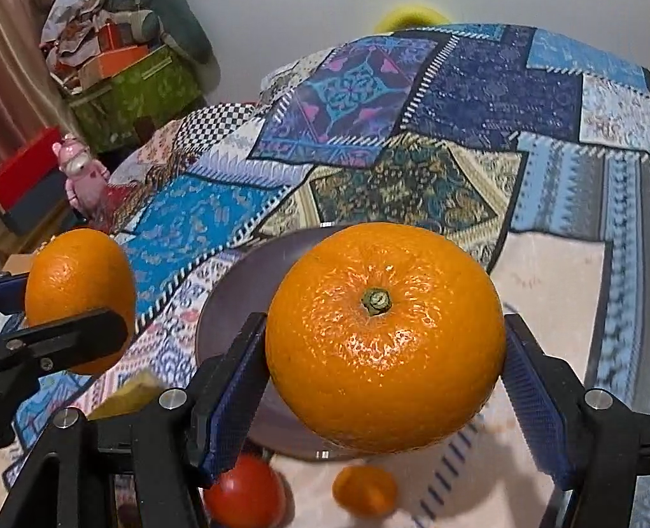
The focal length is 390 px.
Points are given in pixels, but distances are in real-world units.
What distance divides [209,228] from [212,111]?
2.014 ft

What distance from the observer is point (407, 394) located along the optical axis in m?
0.081

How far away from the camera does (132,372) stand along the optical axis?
0.292 meters

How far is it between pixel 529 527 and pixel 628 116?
431 millimetres

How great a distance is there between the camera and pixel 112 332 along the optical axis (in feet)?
0.441

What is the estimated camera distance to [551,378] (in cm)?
7.5

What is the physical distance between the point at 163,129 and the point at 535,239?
106.3 cm

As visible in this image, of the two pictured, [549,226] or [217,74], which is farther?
[217,74]

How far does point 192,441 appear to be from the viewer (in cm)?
7.1

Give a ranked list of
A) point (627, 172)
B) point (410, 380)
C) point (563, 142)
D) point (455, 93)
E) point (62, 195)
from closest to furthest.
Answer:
1. point (410, 380)
2. point (627, 172)
3. point (563, 142)
4. point (455, 93)
5. point (62, 195)

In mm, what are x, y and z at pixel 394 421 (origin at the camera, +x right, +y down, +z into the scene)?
(15, 36, 83)

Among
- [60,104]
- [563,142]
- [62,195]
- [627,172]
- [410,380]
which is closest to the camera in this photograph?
[410,380]

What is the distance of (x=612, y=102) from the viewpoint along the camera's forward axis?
0.346 m

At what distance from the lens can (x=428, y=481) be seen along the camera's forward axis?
0.646 ft

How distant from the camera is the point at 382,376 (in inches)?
3.24

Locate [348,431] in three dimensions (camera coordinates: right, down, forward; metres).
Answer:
(0.004, 0.039, 0.087)

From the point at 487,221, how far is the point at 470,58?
301mm

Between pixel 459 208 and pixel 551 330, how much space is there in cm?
15.2

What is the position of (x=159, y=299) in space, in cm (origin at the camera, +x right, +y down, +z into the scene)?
(-15.8, 3.5, 35.1)

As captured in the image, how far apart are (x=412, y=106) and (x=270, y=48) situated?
1203mm

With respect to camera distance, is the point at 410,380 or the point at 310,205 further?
the point at 310,205

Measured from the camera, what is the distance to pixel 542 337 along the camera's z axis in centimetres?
23.0
